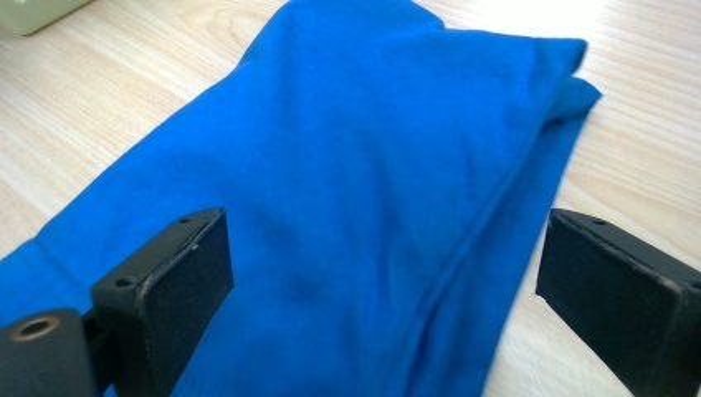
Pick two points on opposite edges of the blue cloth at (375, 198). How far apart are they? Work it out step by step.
Physical size ≈ 19.9 cm
Opposite edges: (75, 198), (553, 198)
Size in pixels = 553 − 75 = 478 px
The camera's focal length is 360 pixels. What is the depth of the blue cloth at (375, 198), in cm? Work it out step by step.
Distance = focal length × physical size ÷ size in pixels = 360 × 19.9 ÷ 478 = 15.0 cm
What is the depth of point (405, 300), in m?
0.128
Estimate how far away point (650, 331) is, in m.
0.062
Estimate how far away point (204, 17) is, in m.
0.227
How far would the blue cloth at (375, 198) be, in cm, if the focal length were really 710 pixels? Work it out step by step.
Distance = focal length × physical size ÷ size in pixels = 710 × 19.9 ÷ 478 = 29.6 cm
